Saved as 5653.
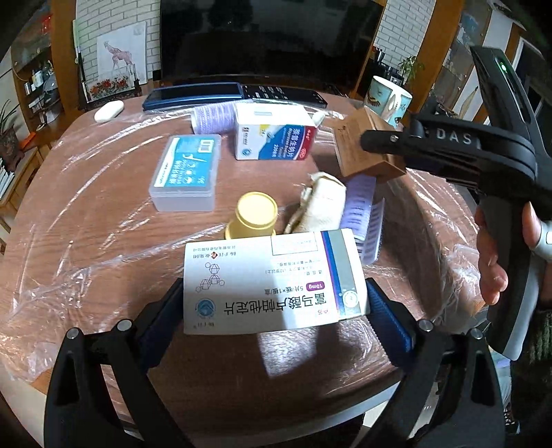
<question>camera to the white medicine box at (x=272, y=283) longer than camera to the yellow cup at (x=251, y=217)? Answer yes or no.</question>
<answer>No</answer>
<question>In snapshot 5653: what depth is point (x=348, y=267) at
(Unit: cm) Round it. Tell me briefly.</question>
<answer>Around 10 cm.</answer>
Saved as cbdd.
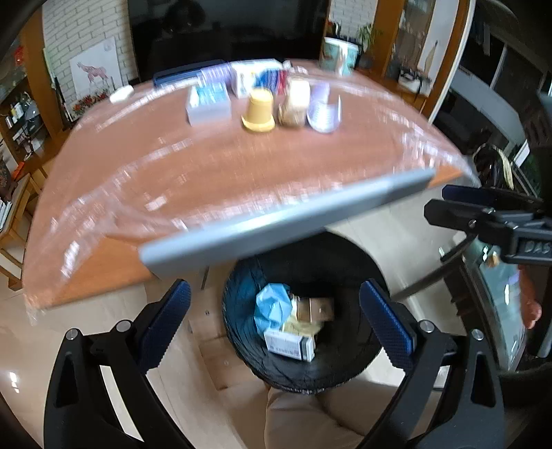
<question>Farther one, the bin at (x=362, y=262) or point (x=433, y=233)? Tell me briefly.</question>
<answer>Point (x=433, y=233) is more distant.</answer>
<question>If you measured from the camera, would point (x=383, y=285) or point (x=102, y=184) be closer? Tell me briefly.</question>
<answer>Going with point (x=102, y=184).</answer>
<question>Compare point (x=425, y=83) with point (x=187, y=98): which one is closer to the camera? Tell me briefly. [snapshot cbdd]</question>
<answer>I'd say point (x=187, y=98).</answer>
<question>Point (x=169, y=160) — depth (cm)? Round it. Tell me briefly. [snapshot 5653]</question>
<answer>I'd say 16 cm.</answer>
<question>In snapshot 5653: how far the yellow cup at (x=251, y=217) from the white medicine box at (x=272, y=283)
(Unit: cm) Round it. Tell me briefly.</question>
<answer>About 4 cm.</answer>
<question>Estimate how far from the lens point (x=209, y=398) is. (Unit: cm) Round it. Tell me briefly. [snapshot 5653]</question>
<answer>Maybe 9 cm.</answer>
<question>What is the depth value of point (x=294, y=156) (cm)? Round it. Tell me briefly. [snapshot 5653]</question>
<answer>That's 22 cm.</answer>
